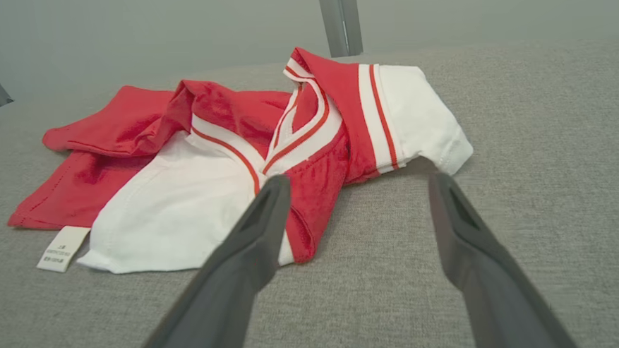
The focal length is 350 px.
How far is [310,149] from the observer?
21.3 centimetres

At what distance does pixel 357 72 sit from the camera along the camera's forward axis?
0.267 meters

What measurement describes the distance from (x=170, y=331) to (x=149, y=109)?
328 millimetres

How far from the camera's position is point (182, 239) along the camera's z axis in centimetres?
22.2

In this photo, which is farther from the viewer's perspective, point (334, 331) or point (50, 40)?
point (50, 40)

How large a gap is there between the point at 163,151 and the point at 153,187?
1.81 inches

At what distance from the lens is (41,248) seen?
259 mm

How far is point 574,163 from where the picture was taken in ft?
0.656

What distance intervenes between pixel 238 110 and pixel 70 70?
0.902 metres

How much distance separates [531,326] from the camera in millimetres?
60

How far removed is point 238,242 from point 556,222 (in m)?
0.175

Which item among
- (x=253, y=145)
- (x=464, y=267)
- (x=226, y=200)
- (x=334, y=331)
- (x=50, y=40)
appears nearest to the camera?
(x=464, y=267)

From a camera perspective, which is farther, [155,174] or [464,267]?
[155,174]

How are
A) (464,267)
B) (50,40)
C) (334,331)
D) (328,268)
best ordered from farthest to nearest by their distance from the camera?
(50,40)
(328,268)
(334,331)
(464,267)

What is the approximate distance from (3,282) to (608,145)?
40.7 centimetres

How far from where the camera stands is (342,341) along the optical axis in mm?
162

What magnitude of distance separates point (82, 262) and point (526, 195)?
0.275 metres

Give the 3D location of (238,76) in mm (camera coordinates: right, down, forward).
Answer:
(-84, -118, 424)

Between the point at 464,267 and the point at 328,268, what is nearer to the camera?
the point at 464,267

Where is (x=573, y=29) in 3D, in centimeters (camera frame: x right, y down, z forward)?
(49.2, -27.0, 58.1)

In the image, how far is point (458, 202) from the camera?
3.54 inches

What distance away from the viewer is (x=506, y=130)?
23.5cm

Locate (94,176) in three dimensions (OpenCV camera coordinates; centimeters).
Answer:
(-17.1, 0.1, 29.4)
